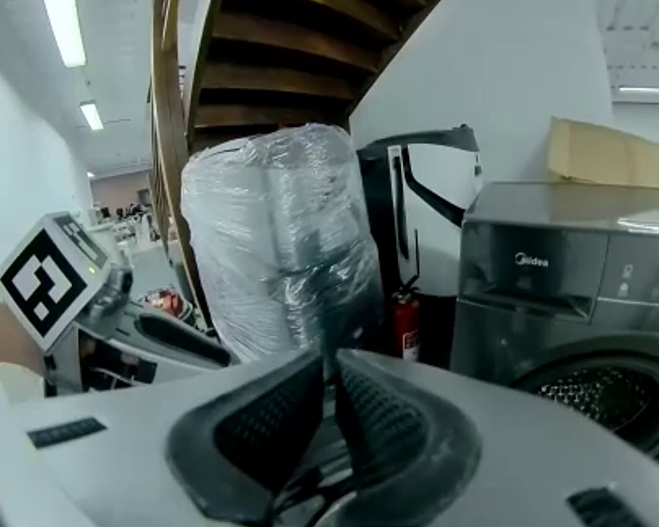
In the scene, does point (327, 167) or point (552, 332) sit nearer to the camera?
point (552, 332)

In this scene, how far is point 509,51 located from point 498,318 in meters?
1.47

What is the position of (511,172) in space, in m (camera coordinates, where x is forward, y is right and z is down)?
(1.112, 1.010, -0.475)

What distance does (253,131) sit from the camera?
58.17 inches

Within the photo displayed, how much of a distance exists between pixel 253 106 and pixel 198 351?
152.4 centimetres

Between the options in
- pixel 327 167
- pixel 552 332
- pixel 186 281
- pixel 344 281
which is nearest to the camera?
pixel 552 332

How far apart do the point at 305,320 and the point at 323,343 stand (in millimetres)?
112

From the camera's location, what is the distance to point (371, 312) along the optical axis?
968 mm

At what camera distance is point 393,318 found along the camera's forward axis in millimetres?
935

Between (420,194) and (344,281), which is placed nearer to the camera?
(344,281)

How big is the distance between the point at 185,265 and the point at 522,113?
209.3 cm

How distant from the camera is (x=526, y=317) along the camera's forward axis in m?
0.31

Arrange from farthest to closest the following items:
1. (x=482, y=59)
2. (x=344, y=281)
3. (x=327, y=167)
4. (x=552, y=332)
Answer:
(x=482, y=59)
(x=344, y=281)
(x=327, y=167)
(x=552, y=332)

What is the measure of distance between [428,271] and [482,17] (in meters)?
1.47

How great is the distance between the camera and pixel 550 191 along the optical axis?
17.66 inches

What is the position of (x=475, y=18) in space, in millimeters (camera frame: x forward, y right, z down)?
(847, 830, -1335)

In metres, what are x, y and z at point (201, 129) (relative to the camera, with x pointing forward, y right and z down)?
(1.195, -0.747, -0.748)

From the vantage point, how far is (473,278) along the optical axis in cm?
34.8

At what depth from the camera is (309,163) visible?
2.166ft

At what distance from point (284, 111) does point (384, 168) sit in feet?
2.74

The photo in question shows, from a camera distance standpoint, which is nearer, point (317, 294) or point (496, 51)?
point (317, 294)

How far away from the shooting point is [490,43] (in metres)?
0.87

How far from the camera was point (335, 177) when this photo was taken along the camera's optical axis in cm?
72.4
